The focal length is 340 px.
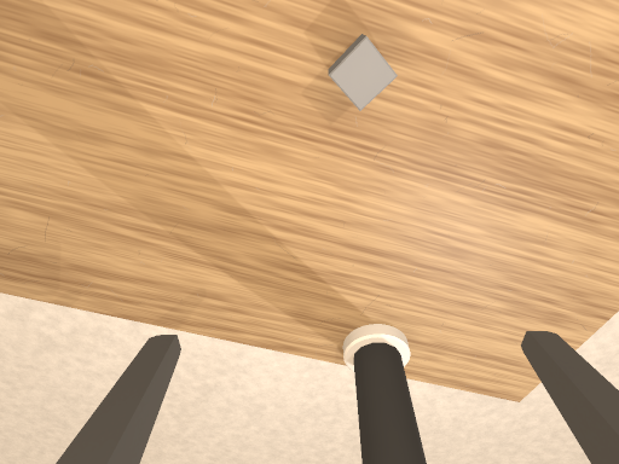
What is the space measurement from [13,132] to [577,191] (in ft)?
1.834

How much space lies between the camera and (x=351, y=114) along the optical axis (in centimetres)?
30.8

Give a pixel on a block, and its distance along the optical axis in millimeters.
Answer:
[362,73], 255 millimeters

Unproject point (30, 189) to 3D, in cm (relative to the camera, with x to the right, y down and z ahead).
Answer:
(-29.7, -4.6, 36.1)

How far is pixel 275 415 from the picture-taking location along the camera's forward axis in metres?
2.055

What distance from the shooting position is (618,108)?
0.974 feet

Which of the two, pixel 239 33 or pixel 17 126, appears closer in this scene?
pixel 239 33

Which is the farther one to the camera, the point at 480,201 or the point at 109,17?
the point at 480,201

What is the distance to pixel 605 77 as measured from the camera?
28.5 centimetres

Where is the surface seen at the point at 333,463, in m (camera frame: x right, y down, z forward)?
(0.164, 1.611, 2.354)

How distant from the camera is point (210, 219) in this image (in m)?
0.373

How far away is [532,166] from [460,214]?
0.258ft

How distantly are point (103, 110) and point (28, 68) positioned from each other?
6.6 cm

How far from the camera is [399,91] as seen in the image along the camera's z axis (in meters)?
0.296

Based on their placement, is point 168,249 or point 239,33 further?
point 168,249

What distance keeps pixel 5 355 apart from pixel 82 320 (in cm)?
61.0

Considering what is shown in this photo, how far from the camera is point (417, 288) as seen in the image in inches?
16.34

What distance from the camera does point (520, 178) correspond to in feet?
1.098
